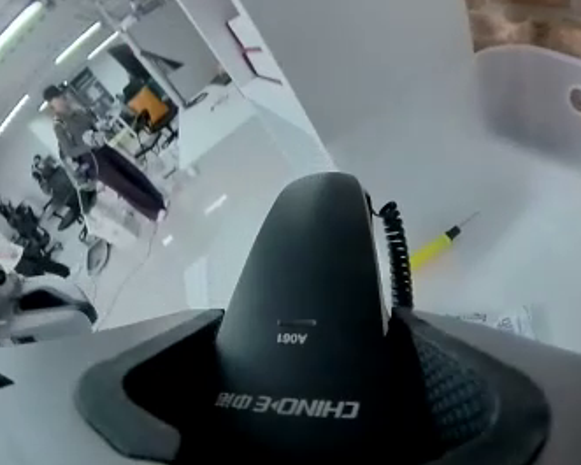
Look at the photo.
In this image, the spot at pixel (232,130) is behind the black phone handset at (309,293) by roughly ninety-four centimetres.
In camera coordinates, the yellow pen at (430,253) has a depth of thirty-five centimetres.
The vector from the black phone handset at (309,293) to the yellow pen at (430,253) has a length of thirty-one centimetres.
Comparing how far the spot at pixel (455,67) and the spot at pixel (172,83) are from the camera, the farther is the spot at pixel (172,83).
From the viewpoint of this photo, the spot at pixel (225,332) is ten centimetres away.
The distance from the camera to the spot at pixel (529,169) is twenty-seven centimetres.
